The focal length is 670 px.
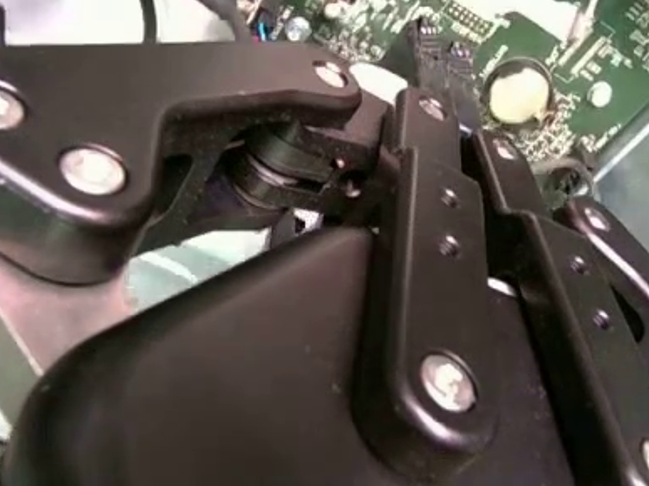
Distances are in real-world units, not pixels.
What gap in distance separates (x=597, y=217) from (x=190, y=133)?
8.0cm

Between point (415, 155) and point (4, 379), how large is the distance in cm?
6.5

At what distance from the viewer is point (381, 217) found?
0.098 m

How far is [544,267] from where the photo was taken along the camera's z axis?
3.85 inches

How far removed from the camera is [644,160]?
209 mm

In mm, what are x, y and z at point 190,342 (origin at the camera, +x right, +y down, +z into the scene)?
(-13, 10, 68)

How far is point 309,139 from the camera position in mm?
115

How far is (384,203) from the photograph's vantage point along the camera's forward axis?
10.2 cm

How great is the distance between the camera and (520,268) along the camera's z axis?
0.103 meters

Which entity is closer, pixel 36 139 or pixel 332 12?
pixel 36 139

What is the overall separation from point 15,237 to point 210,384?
2.7 centimetres

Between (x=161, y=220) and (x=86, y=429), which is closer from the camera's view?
(x=86, y=429)

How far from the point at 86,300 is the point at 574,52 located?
0.178 m

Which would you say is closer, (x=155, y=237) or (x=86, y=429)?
(x=86, y=429)

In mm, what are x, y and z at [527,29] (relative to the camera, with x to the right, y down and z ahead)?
(63, -67, 200)

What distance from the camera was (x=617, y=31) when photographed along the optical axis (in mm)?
197

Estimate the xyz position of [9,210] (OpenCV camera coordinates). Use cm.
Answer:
(-3.2, -0.3, 7.1)

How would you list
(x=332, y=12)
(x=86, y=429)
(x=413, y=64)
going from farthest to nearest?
(x=332, y=12), (x=413, y=64), (x=86, y=429)

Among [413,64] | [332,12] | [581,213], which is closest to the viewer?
[581,213]

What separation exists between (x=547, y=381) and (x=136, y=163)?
0.193ft

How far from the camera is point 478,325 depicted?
7.9 centimetres

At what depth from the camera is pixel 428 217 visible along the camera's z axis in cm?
9.3
